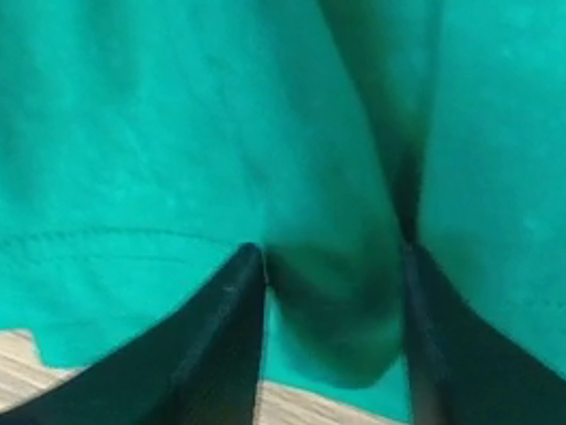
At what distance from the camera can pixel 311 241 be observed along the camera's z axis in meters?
0.15

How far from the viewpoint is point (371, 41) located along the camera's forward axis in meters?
0.15

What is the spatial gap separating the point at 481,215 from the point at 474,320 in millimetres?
53

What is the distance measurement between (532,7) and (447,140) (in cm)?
2.9

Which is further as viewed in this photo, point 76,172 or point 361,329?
point 76,172

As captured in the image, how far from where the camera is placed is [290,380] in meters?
0.19

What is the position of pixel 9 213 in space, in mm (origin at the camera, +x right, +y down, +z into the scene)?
(-59, 0, 189)

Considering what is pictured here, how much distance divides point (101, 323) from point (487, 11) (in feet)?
0.37

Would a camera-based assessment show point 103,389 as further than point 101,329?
No

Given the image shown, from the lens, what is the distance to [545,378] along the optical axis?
3.42 inches

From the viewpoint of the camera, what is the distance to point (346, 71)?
5.57 inches

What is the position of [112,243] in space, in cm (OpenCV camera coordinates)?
(-3.7, 0.6, 18.8)

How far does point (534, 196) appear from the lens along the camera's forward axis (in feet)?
0.49

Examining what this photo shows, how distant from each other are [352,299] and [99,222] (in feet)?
0.21

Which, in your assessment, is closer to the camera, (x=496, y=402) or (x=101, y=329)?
(x=496, y=402)

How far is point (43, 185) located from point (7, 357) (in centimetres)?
6.6

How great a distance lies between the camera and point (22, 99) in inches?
6.91

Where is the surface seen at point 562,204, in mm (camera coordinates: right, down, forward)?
(51, -1, 149)

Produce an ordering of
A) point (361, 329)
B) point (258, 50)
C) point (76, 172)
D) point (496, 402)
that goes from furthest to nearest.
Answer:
point (76, 172) → point (361, 329) → point (258, 50) → point (496, 402)

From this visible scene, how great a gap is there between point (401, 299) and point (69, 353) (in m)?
0.10

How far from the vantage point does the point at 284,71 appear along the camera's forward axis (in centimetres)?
13.5

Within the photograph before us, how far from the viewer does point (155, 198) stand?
180mm

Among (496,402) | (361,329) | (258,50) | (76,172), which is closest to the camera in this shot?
(496,402)
